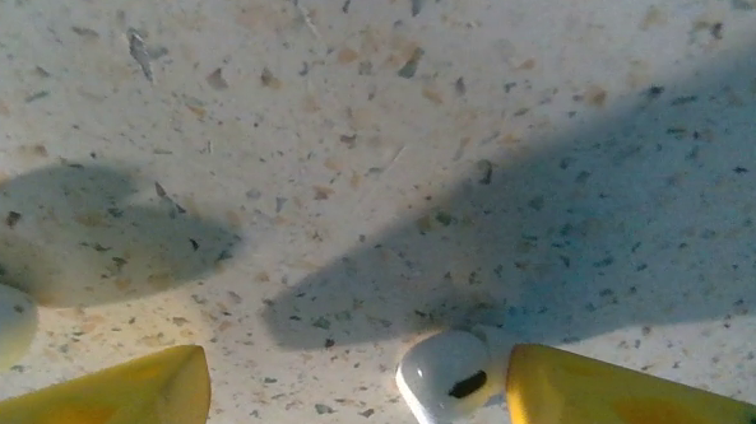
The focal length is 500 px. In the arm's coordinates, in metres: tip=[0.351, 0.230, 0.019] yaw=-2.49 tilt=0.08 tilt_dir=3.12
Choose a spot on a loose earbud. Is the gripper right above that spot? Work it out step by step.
Loose earbud: pixel (446, 381)
Spot straight below the gripper: (355, 343)
Gap right in the image ≈ 0.016 m
Gap up in the image ≈ 0.000 m
Image right, in the arm's axes = (cos(yaw), sin(yaw)) = (cos(-2.49), sin(-2.49)) = (-0.795, -0.606)
Image up, in the arm's axes = (-sin(yaw), cos(yaw)) = (0.606, -0.795)
Move = gap right * image right + gap up * image up = 0.016 * (-0.795, -0.606) + 0.000 * (0.606, -0.795) = (-0.013, -0.010) m
Target = tip + move = (0.351, 0.230) + (-0.013, -0.010) = (0.338, 0.220) m
Distance to move = sqrt((-0.013)^2 + (-0.010)^2) = 0.016 m
Lined up (within 0.02 m)? 0.016 < 0.02, so yes
